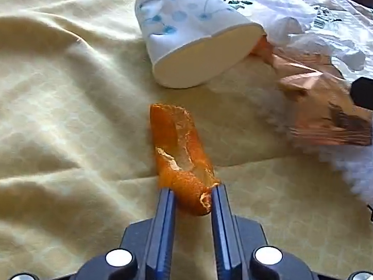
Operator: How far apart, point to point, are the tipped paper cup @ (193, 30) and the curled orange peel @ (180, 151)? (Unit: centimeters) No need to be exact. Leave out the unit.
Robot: 9
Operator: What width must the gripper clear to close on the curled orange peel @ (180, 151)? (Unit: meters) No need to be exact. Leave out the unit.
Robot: 0.03
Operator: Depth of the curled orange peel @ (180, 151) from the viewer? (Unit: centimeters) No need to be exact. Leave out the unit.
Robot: 16
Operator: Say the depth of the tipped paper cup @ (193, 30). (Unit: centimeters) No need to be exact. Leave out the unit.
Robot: 20
